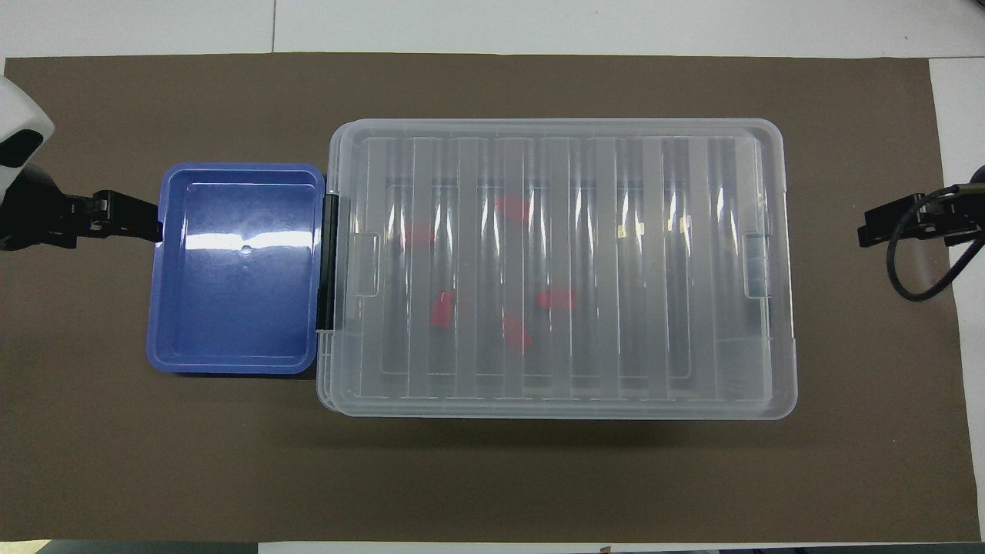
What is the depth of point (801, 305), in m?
0.85
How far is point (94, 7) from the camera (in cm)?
92.2
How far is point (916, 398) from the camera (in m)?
0.84
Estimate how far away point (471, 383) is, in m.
0.67
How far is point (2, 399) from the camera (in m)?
0.84
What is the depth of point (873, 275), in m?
0.85
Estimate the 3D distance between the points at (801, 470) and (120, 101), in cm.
126.0
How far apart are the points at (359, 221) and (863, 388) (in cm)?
81.8
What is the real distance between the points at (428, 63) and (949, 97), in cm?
88.1
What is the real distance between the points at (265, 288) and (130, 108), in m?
0.39
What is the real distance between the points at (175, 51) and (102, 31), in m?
0.14
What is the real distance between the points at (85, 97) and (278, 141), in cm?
34.3
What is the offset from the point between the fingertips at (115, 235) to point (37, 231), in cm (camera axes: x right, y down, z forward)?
2.9, 0.7, -12.7
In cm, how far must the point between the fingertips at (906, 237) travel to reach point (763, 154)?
20.4
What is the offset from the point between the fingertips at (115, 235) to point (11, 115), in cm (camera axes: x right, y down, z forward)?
6.3, -6.7, -18.7
